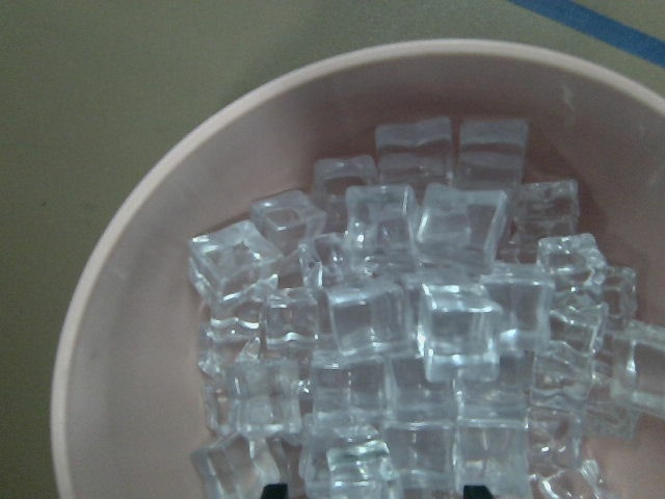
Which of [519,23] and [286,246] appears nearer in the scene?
[286,246]

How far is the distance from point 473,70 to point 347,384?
105mm

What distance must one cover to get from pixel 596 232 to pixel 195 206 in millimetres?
137

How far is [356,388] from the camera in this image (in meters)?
0.16

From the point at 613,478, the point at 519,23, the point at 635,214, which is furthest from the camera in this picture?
the point at 519,23

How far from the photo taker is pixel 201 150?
0.12 m

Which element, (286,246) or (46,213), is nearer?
(286,246)

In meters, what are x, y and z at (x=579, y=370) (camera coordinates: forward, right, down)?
(0.165, 0.085, 0.042)

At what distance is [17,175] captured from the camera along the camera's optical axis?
21.3 centimetres

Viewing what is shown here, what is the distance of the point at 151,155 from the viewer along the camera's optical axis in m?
0.21

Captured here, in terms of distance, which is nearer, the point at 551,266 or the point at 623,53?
the point at 551,266

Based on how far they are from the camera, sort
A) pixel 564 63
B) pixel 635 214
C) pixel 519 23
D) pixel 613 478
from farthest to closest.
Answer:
1. pixel 519 23
2. pixel 613 478
3. pixel 635 214
4. pixel 564 63

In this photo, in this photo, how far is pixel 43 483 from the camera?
0.749 ft

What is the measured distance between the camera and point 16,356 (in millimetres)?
222

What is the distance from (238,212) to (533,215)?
99 mm

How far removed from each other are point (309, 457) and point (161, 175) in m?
0.11

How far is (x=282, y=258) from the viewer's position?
16.8 cm

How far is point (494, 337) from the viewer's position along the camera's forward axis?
153mm

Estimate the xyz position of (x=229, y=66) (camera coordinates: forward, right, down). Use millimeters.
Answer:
(208, -45, -79)

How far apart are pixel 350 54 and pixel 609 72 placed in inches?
2.43

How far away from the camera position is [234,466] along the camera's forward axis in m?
0.18

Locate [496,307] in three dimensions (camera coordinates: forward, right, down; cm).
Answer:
(15.2, 5.1, 1.9)

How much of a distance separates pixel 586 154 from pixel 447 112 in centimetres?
4.5
